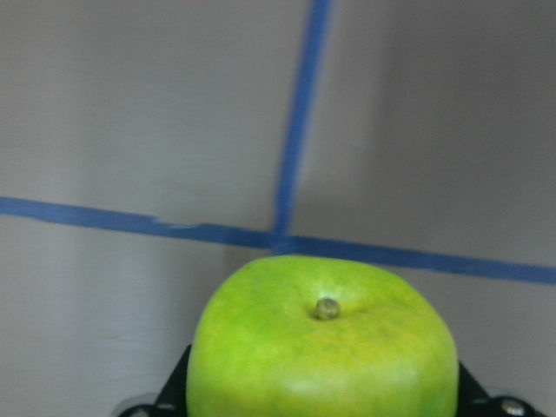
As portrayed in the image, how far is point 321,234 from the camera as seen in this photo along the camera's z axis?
0.21 metres

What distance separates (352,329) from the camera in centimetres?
13.5

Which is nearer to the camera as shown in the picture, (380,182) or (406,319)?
(406,319)

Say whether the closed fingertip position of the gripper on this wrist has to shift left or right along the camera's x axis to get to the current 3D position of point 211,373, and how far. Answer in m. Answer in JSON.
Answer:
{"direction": "left", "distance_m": 0.033}

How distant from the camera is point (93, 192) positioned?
201 mm

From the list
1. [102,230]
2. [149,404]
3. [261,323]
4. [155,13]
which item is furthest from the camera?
[102,230]

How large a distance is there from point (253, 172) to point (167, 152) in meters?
0.04

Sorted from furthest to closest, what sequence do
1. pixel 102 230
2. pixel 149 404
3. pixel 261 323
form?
pixel 102 230 > pixel 261 323 > pixel 149 404

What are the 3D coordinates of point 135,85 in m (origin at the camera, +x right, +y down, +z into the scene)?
(-0.068, -0.059, 0.191)

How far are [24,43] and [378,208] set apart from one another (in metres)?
0.19

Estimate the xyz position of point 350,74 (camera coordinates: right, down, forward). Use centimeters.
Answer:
(3.3, -6.5, 19.2)

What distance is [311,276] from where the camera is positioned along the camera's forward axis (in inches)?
6.26

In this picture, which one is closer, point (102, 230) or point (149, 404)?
point (149, 404)

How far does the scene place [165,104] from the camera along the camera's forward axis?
193mm

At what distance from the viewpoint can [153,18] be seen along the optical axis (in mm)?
184

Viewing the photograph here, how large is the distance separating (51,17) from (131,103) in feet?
0.17

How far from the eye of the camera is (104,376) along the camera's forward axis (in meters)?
0.22

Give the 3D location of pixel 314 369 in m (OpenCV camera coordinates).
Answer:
(0.010, 0.048, 0.122)

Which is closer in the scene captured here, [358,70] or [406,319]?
[406,319]

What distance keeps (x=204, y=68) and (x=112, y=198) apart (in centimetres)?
7.9

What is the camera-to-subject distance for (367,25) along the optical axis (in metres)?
0.19

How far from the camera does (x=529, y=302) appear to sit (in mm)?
220

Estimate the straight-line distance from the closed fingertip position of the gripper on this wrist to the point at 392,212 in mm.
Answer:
86

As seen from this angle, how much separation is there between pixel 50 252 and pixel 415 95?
19.9cm

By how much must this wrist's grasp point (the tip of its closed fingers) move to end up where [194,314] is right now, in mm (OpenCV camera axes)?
(-59, -2, 56)

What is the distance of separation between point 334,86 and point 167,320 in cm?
14.8

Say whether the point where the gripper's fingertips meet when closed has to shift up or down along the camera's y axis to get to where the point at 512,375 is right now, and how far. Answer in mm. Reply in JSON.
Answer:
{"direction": "down", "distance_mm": 37}
